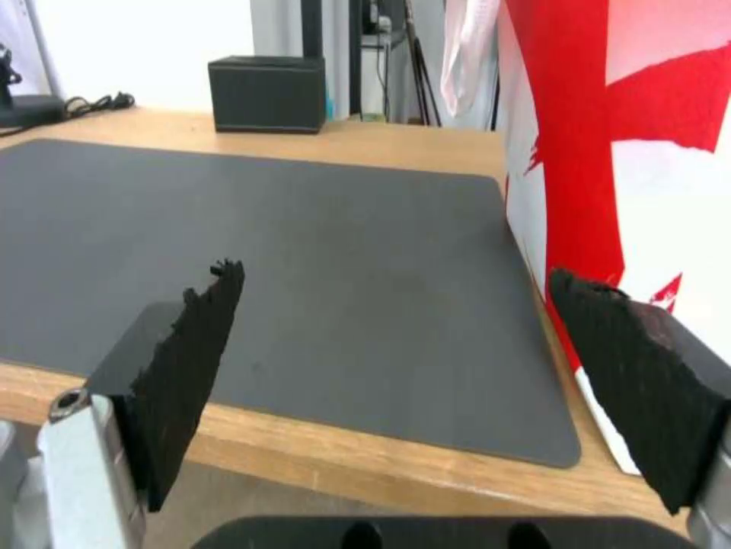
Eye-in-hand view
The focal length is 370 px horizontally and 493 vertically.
Query: Which is at less depth: pixel (364,28) or pixel (700,134)?
Result: Pixel (700,134).
Query: Distance from camera: which is greater, pixel (582,194) or pixel (212,197)?
Result: Pixel (212,197).
Query: Locate a black box with one point.
Result: (267,94)
